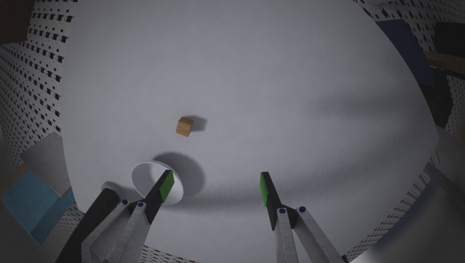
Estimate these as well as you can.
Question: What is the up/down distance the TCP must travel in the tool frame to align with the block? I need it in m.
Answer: 0.004 m up.

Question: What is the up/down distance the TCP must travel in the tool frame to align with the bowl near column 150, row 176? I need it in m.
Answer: 0.140 m down.

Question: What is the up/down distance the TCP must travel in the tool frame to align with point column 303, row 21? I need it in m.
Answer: 0.216 m up.

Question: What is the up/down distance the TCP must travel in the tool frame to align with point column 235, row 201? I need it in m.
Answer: 0.223 m down.

